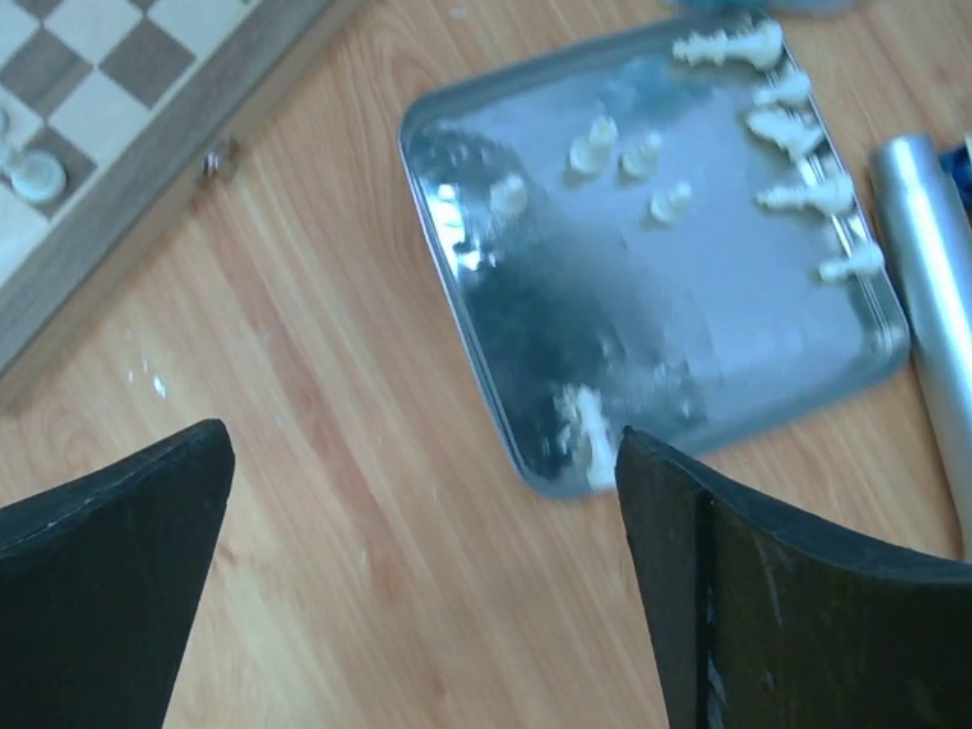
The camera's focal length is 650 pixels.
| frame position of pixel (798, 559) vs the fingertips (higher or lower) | lower |
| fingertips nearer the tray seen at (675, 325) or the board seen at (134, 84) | tray |
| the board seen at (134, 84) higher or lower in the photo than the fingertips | higher |
